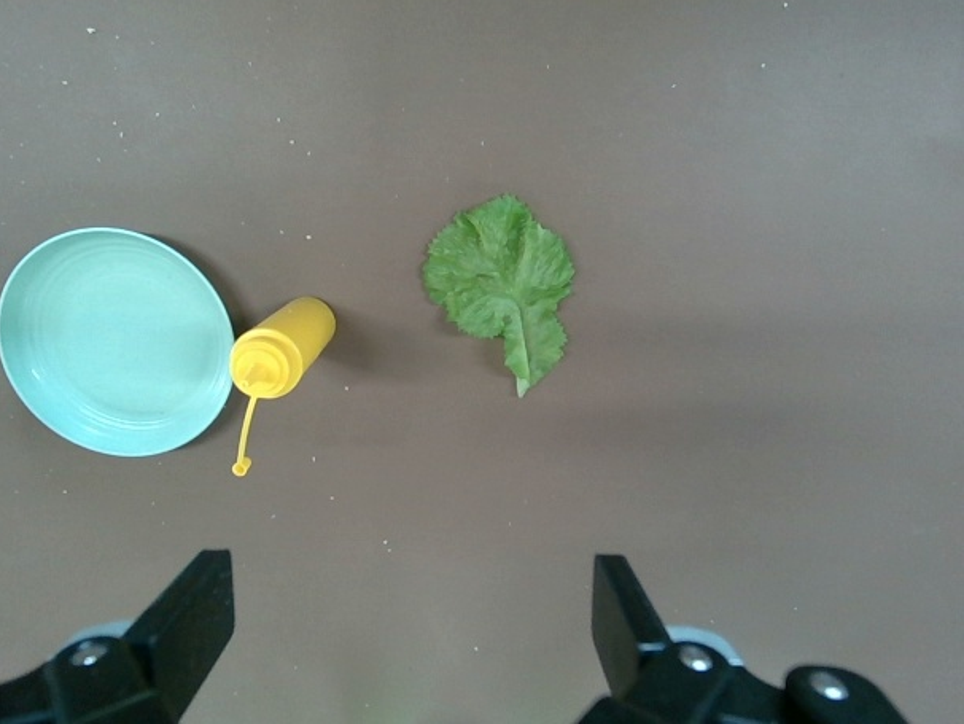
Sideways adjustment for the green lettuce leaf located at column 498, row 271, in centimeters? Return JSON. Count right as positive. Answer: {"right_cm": 5}
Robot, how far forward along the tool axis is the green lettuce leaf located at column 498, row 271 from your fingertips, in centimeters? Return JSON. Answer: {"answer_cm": 37}
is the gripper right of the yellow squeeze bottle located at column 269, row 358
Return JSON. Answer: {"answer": true}
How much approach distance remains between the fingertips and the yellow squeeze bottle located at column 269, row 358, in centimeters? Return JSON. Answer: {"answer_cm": 23}
